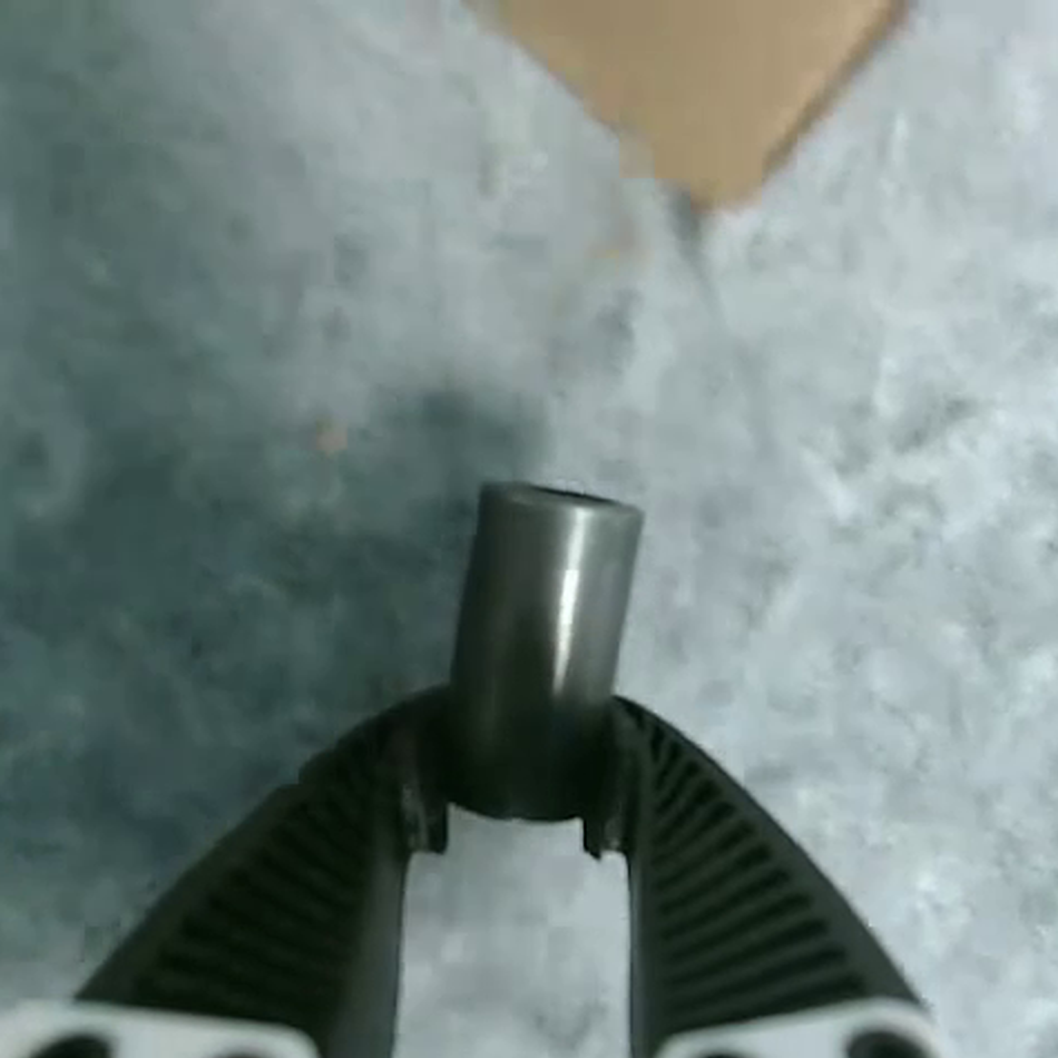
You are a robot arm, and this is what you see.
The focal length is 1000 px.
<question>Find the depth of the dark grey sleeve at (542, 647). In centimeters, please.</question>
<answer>11.1 centimeters</answer>
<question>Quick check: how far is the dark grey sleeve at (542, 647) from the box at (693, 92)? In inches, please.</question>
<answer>3.0 inches</answer>
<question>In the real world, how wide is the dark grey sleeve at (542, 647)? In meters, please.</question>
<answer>0.019 meters</answer>
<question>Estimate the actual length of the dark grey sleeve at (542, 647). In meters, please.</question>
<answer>0.038 meters</answer>
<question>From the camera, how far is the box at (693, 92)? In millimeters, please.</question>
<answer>134 millimeters</answer>
